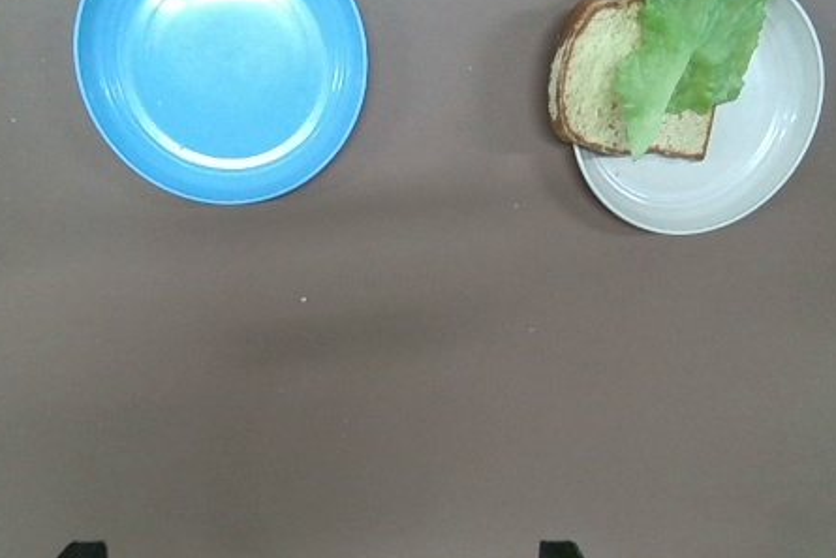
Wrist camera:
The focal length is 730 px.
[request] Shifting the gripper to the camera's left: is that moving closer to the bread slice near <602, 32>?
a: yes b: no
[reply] b: no
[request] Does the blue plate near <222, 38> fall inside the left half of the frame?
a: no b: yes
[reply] b: yes
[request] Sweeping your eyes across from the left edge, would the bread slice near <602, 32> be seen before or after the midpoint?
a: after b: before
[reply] a: after
